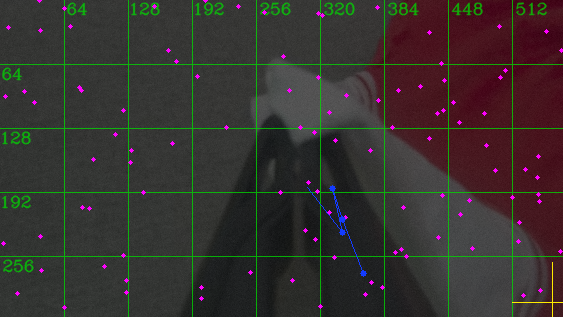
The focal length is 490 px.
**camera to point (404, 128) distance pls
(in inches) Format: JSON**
{"result_in": 9.5}

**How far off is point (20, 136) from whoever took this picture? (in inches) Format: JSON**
{"result_in": 8.9}

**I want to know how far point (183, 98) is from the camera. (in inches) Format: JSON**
{"result_in": 9.5}

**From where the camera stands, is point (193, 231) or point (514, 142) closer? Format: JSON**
{"result": "point (193, 231)"}

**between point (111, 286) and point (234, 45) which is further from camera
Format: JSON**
{"result": "point (234, 45)"}

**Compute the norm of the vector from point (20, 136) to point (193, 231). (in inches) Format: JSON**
{"result_in": 3.6}

